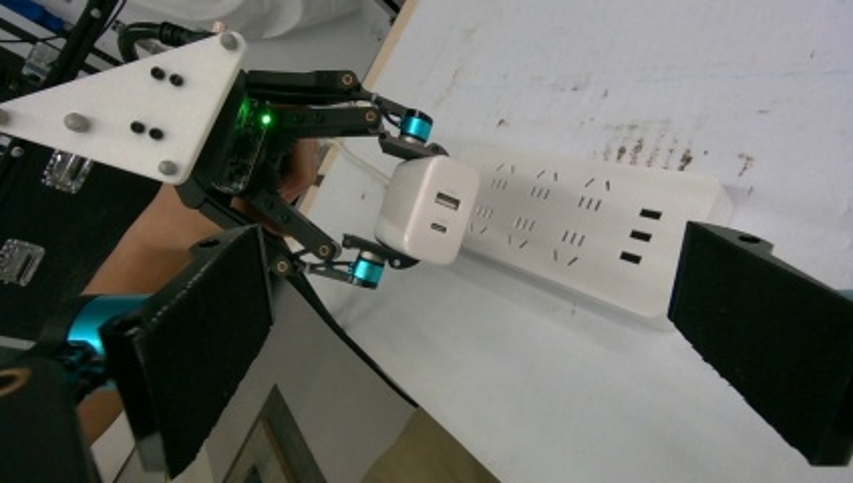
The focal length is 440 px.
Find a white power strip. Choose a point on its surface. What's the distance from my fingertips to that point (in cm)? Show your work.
Where the fingertips would meet: at (460, 266), depth ≈ 11.2 cm
White power strip: at (578, 222), depth ≈ 28.4 cm
Ahead = object depth - fingertip depth = 28.4 - 11.2 = 17.2 cm
Right of the fingertips ≈ 9.0 cm
Down from the fingertips ≈ -1.8 cm
Total distance = √(ahead² + right² + down²) = √(17.2² + 9.0² + (-1.8)²) = 19.5 cm
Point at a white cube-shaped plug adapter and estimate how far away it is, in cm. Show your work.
Position in the image: (427, 206)
Edge pixels: (411, 257), (444, 157)
Size in pixels = √((444 - 411)² + (257 - 157)²) = 105 px
Actual size ≈ 4.6 cm
Depth = focal length · actual size / size in pixels = 440 · 4.6 / 105 = 19.3 cm
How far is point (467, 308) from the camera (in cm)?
35.9
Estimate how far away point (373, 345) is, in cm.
42.7
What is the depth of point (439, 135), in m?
0.484
